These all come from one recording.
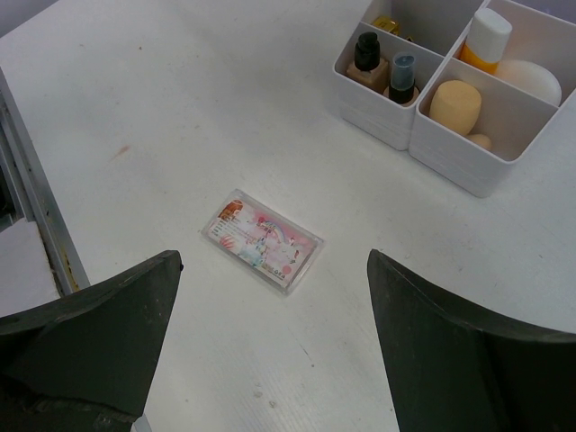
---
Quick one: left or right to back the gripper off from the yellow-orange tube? Left.
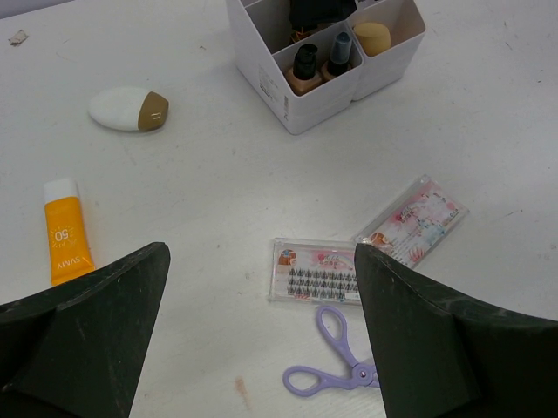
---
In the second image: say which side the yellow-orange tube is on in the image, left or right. Left.
